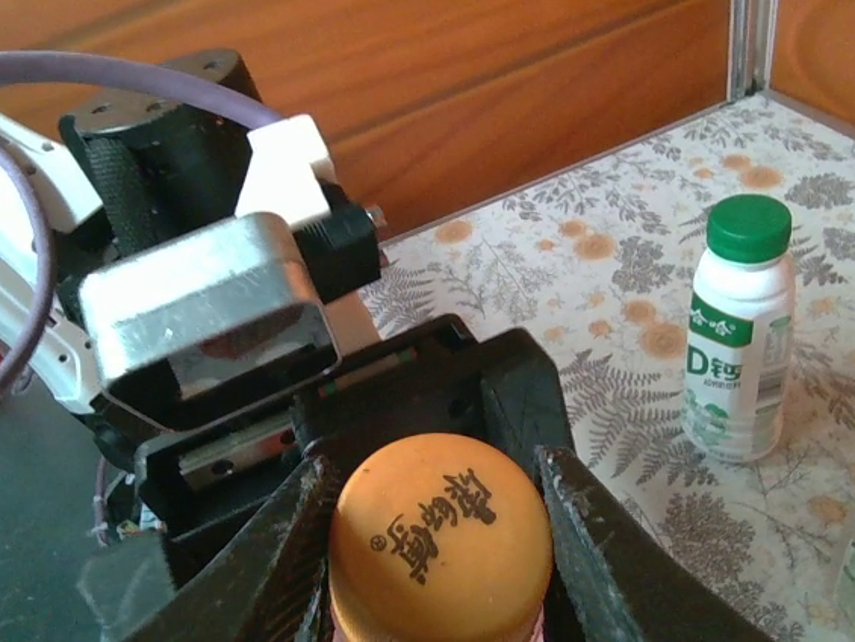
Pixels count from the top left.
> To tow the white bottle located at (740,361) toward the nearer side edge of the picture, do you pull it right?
Yes.
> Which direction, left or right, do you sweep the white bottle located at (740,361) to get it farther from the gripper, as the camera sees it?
Right.
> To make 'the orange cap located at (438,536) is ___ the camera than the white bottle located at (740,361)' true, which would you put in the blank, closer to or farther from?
Closer to.
